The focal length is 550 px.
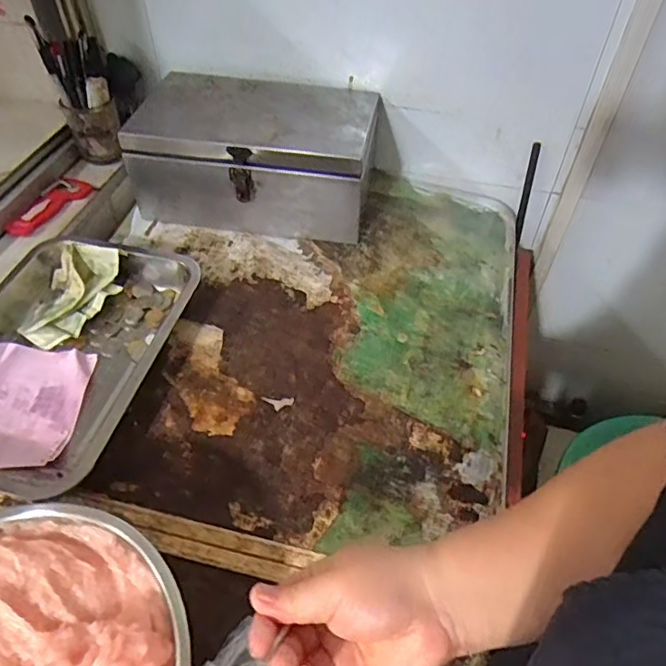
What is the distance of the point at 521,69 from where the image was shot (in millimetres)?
944

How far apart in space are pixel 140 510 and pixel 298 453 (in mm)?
151

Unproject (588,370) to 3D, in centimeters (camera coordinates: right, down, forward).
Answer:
(50.2, 7.4, 108.2)

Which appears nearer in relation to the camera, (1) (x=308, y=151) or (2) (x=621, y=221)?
(1) (x=308, y=151)

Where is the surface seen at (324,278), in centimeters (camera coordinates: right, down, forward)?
(-1.1, -6.9, 69.4)

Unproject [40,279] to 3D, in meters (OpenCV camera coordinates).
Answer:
(-0.350, -0.064, 0.659)

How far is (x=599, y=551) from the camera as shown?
0.33 metres

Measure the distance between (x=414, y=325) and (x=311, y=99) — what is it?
13.19 inches

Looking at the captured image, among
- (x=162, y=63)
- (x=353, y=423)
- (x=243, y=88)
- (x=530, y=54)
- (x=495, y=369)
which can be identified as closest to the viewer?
(x=353, y=423)

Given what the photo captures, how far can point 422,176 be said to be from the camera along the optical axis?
837 mm

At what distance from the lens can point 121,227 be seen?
761 millimetres

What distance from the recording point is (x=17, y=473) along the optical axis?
504 mm

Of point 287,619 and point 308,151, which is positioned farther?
point 308,151

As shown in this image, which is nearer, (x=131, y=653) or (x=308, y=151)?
(x=131, y=653)

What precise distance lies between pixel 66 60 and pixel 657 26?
777 mm

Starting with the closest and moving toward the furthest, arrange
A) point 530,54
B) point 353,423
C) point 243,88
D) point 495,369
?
point 353,423
point 495,369
point 243,88
point 530,54

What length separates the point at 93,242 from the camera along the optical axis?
2.151 feet

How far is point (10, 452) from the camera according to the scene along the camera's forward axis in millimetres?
523

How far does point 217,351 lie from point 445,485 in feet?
0.93

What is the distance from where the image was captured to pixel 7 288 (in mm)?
635

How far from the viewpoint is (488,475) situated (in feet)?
1.75

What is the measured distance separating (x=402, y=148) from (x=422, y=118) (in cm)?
5.4

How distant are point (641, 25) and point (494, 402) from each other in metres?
0.55
